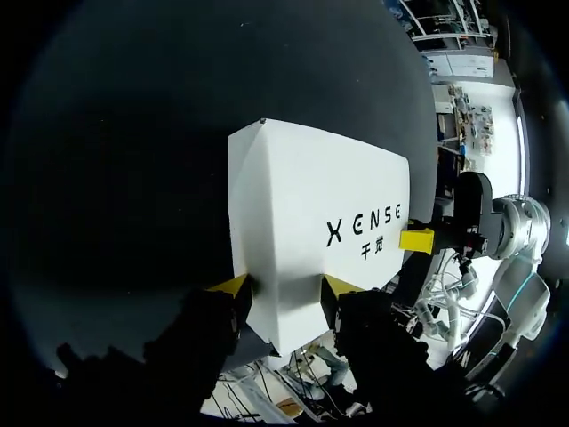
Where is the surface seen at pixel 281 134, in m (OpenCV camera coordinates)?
(-0.002, -0.035, 0.083)

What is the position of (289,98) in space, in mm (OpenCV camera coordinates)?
(2, -86, 127)

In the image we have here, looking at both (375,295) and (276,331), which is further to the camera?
(276,331)

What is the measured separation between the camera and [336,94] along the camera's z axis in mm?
154

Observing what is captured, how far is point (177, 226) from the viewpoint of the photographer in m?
0.101

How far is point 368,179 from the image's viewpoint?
0.425 feet

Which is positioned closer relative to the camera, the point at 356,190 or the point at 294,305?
the point at 294,305

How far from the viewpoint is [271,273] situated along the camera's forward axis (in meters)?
0.091

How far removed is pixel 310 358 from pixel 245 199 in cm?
245.7

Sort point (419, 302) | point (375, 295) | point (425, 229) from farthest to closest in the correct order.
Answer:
point (419, 302), point (425, 229), point (375, 295)

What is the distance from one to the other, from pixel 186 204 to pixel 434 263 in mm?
1545

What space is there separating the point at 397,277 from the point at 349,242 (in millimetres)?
1402

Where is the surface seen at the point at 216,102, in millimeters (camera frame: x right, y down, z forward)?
(-44, -67, 99)

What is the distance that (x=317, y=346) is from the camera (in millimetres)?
1752

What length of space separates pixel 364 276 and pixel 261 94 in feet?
0.535

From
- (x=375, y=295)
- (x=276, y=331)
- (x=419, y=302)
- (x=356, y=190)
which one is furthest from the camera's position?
(x=419, y=302)

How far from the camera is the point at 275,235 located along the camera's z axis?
0.087m

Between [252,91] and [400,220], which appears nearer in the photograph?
[252,91]

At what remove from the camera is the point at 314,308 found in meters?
0.109

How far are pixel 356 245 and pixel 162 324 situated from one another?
16.0 centimetres

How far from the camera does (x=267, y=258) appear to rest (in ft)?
0.302

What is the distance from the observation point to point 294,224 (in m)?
0.093

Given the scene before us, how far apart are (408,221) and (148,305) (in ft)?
0.967
